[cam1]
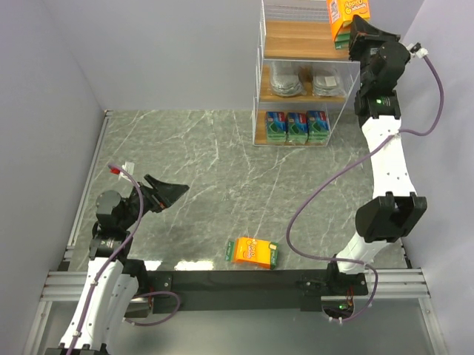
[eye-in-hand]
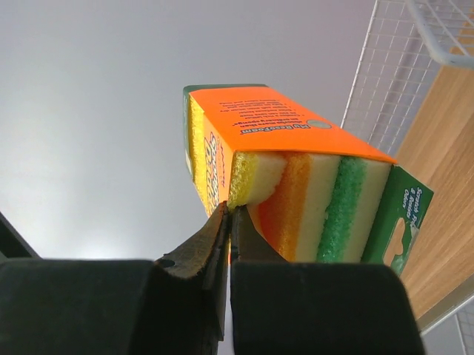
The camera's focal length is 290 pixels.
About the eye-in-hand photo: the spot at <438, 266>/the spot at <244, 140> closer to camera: the spot at <244, 140>
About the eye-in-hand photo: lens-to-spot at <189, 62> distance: 0.388 m
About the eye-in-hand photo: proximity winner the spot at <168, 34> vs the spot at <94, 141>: the spot at <168, 34>
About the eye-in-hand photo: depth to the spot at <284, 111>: 0.183 m
